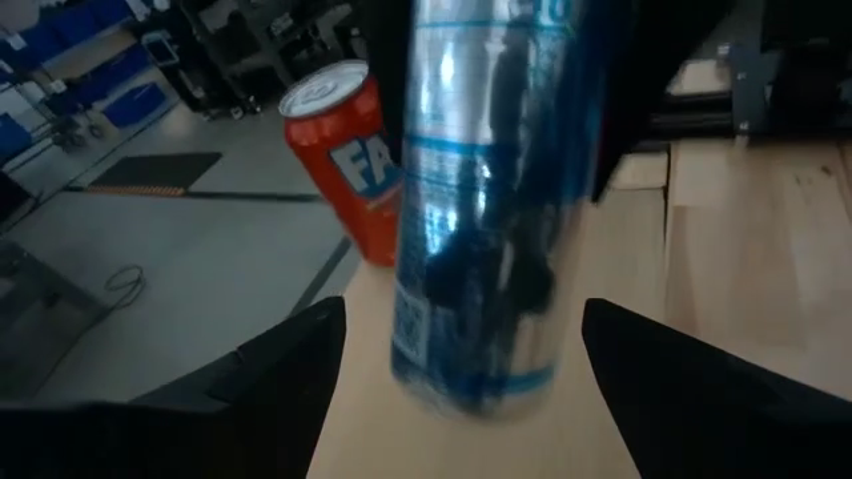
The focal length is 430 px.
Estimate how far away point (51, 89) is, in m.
4.185
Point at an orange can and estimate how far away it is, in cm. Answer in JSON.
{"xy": [329, 107], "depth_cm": 22.2}
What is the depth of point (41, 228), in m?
3.321
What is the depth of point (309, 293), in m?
1.838
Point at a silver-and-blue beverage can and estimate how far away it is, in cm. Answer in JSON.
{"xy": [510, 59], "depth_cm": 8.6}
